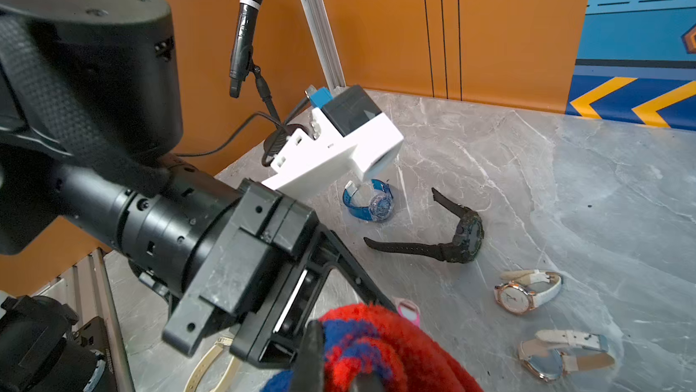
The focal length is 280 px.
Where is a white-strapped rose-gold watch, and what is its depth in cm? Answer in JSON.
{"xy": [517, 299], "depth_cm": 28.7}
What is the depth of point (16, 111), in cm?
10.5
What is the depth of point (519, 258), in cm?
33.3
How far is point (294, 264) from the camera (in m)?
0.133
